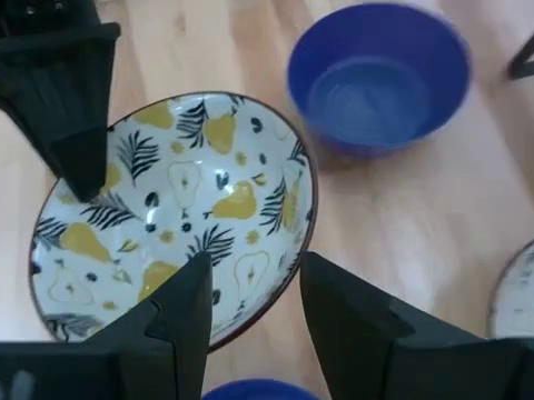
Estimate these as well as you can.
Prompt: To center the gripper on the blue bowl located at <379, 67>, go left or right?
a) right
b) left
Response: a

Prompt: how far do the fingers have to go forward to get to the blue bowl located at <379, 67>
a) 113 millimetres
b) 207 millimetres
Response: b

Prompt: In the end effector frame, what up/down move lines me up with the blue bowl located at <379, 67>?
a) down 55 millimetres
b) up 55 millimetres
Response: b

